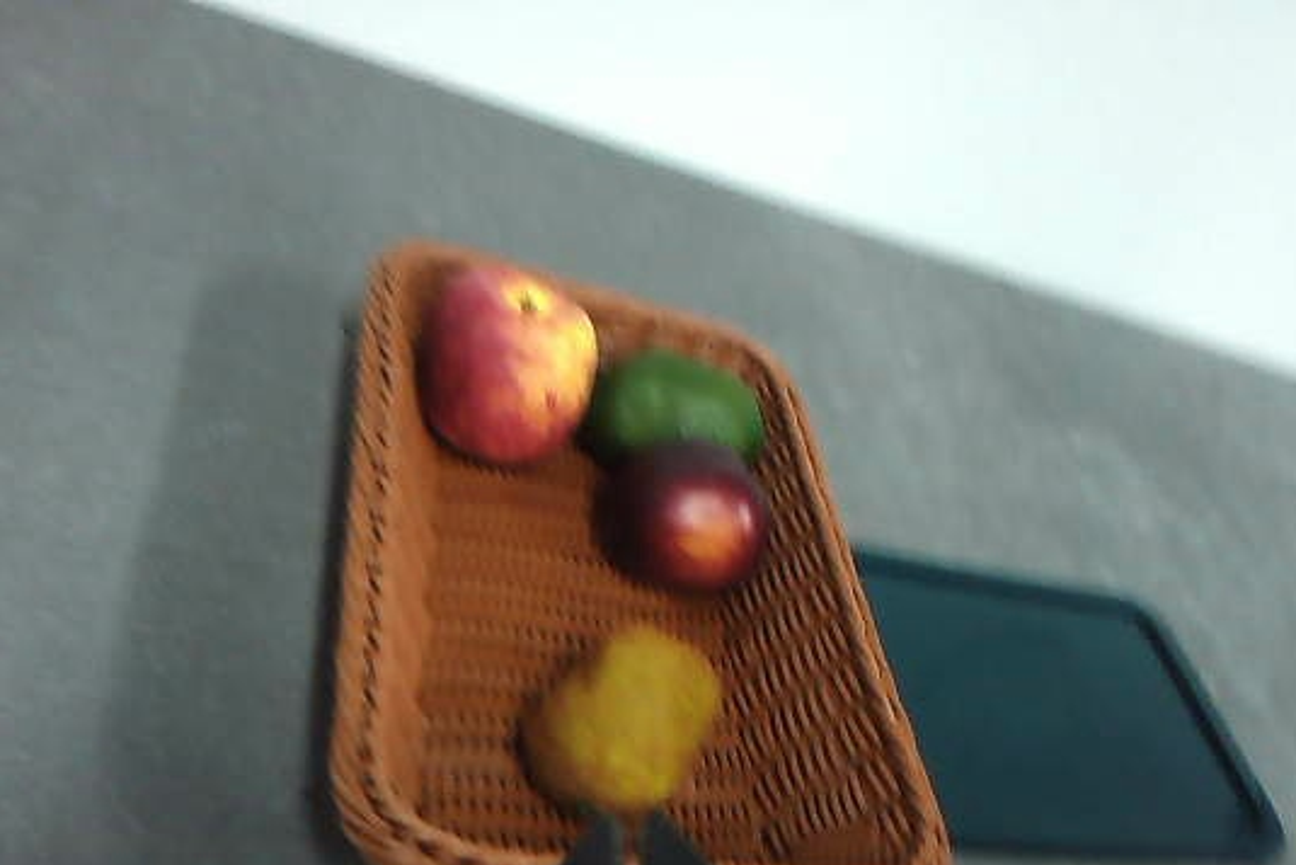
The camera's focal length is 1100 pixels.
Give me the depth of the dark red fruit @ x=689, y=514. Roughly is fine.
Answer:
Approx. 42 cm
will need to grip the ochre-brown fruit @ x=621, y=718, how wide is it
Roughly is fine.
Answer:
Approx. 7 cm
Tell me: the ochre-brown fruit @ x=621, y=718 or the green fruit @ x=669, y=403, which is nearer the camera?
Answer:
The ochre-brown fruit
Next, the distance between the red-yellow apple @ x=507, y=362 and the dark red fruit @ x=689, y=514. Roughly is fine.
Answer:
Approx. 9 cm
